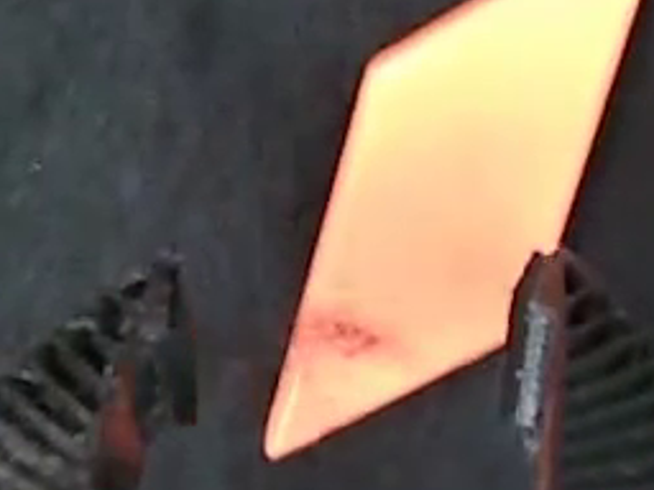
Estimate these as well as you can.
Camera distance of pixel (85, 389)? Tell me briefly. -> The camera is separated from pixel (85, 389) by 4.3 in.
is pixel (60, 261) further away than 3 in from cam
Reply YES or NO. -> YES
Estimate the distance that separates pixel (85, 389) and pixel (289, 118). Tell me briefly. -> Measured point to point, pixel (85, 389) and pixel (289, 118) are 1.8 in apart.
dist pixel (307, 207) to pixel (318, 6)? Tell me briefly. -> Taking depth into account, pixel (307, 207) and pixel (318, 6) are 1.0 in apart.
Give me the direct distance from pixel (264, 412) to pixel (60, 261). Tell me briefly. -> A straight line from pixel (264, 412) to pixel (60, 261) would be 1.3 in long.
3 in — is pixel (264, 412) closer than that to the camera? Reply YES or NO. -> NO
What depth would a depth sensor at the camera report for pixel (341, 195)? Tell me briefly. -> In this image, the depth of pixel (341, 195) is roughly 5.3 in.
